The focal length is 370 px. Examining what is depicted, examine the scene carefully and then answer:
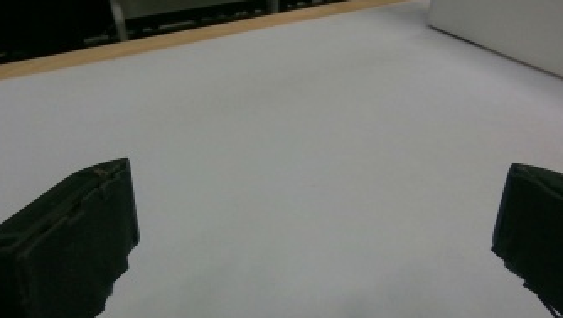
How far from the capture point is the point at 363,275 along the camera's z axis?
0.19 m

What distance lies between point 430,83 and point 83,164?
0.32 metres

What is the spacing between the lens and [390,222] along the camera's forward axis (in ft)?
0.73

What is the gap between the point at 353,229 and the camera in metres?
0.22

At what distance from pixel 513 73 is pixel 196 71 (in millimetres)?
329

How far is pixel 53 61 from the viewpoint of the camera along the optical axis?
434 millimetres

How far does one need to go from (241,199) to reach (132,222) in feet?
0.49

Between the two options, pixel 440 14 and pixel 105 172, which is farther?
pixel 440 14

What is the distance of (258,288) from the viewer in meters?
0.19

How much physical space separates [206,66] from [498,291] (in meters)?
0.32

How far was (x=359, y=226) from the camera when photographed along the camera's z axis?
0.22m

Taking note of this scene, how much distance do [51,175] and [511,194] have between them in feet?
0.88

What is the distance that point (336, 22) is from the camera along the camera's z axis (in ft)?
1.63

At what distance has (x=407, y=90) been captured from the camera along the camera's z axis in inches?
13.80

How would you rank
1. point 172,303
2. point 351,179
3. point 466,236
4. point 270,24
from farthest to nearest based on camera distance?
1. point 270,24
2. point 351,179
3. point 466,236
4. point 172,303

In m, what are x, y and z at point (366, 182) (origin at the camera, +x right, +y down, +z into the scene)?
(0.058, 0.016, 0.249)

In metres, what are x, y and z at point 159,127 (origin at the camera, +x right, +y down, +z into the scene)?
(-0.099, -0.026, 0.298)

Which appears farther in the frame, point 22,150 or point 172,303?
point 22,150

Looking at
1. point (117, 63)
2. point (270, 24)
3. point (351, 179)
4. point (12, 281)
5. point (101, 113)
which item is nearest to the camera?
point (12, 281)

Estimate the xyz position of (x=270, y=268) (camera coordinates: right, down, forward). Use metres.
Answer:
(-0.006, 0.059, 0.196)

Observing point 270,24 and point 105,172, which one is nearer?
point 105,172

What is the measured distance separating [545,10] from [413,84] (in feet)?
0.49

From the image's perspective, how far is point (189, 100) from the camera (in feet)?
1.09
